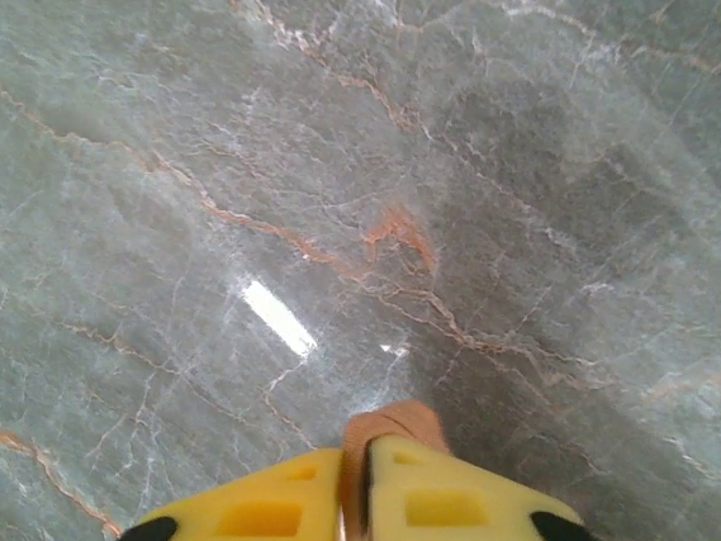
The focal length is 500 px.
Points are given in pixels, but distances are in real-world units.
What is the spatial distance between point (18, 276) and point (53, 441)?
59mm

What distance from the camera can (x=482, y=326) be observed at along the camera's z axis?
0.122 metres

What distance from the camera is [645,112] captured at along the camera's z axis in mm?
104

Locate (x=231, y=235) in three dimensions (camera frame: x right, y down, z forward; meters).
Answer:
(-0.035, -0.009, 0.133)

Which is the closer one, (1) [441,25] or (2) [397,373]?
(1) [441,25]

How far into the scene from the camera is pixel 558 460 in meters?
0.126

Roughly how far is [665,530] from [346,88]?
0.437 ft

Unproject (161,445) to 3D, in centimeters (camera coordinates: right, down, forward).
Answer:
(-6.4, 5.6, 15.7)

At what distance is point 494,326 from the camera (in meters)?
0.122

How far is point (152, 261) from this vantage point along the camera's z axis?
141mm

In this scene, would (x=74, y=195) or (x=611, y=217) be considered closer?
(x=611, y=217)

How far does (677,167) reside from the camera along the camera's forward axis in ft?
0.343

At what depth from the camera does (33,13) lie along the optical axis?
131 mm

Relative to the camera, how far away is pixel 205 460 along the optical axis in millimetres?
154

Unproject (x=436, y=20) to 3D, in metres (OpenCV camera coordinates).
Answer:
(0.016, -0.054, 0.109)

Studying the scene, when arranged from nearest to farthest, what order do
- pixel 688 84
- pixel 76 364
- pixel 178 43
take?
pixel 688 84 → pixel 178 43 → pixel 76 364

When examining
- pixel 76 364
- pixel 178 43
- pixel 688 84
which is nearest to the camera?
pixel 688 84

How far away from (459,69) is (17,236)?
0.454 ft

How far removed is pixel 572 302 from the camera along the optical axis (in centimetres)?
11.6

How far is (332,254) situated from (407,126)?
1.42 inches

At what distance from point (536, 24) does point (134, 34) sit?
0.320 feet

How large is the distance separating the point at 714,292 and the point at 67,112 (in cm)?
16.8
